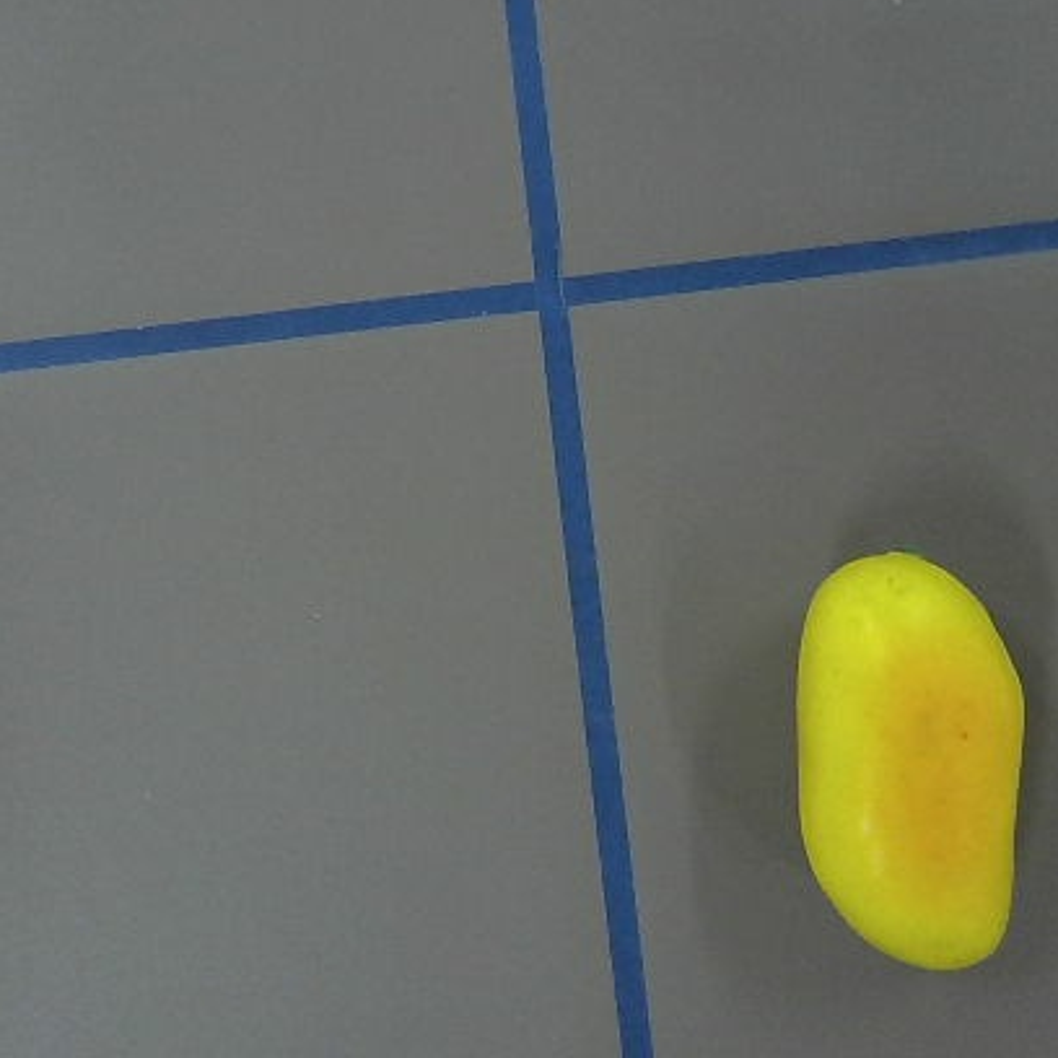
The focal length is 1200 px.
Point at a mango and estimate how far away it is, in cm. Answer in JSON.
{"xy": [911, 761], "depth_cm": 32.6}
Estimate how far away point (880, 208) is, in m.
0.38
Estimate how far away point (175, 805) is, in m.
0.39
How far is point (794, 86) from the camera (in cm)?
38.6
